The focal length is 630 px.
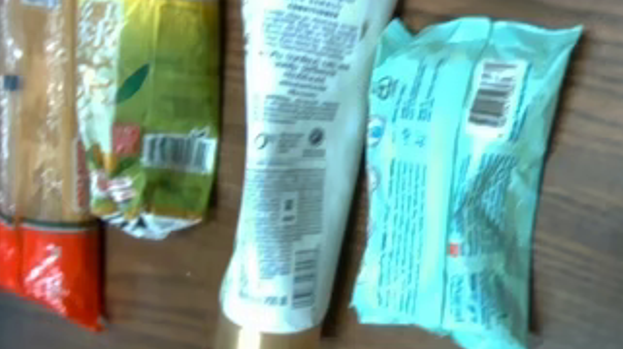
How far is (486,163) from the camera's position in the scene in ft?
0.714

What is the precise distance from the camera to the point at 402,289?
0.242 m

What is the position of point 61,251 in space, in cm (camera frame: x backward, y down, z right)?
(-38.5, 4.5, -14.1)

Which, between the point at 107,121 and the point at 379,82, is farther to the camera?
the point at 107,121

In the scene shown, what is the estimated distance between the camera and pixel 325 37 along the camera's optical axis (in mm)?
247

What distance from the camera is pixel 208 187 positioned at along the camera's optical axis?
0.338m

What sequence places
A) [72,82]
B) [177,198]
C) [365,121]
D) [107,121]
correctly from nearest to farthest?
[365,121] → [107,121] → [177,198] → [72,82]

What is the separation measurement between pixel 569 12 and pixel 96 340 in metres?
0.345

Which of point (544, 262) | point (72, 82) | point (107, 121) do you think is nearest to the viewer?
point (544, 262)

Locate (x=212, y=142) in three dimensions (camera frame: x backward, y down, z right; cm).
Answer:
(-33.3, -1.5, -4.8)

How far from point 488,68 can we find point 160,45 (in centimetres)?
15.5

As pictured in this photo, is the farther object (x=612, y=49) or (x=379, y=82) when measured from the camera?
(x=379, y=82)

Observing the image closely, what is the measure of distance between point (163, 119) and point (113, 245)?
0.117m

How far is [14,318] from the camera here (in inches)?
18.63

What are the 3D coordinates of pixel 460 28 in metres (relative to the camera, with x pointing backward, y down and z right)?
(-0.238, -0.055, 0.057)

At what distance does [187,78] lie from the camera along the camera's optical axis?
0.314 meters

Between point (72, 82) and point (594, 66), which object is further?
point (72, 82)

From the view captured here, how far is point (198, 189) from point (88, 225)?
0.302 ft

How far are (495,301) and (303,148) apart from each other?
97 mm

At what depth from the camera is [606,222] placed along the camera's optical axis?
0.224 meters

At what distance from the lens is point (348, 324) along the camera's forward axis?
0.301 meters

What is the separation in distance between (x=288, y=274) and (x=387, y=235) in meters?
0.047

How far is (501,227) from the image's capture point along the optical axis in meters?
0.231
